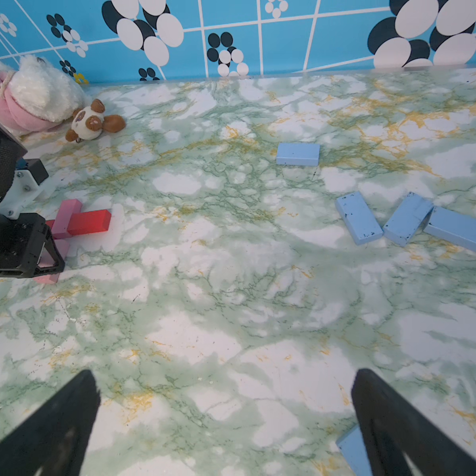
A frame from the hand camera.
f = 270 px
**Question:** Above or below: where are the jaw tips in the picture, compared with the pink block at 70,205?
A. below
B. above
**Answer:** A

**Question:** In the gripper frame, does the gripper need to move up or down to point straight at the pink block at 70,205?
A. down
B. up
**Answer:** A

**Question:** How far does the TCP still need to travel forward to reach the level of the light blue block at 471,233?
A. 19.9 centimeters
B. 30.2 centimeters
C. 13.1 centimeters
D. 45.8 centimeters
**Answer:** A

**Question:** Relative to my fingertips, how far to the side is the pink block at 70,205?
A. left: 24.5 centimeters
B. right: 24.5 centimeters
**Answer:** A

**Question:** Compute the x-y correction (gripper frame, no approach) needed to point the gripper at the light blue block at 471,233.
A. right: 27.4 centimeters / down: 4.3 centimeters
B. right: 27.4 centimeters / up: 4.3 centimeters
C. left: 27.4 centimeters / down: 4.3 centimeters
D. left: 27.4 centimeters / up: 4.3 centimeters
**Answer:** A

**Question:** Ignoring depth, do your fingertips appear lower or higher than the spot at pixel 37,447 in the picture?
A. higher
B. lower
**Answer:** A

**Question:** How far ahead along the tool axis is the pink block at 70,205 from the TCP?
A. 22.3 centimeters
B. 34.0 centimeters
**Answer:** B

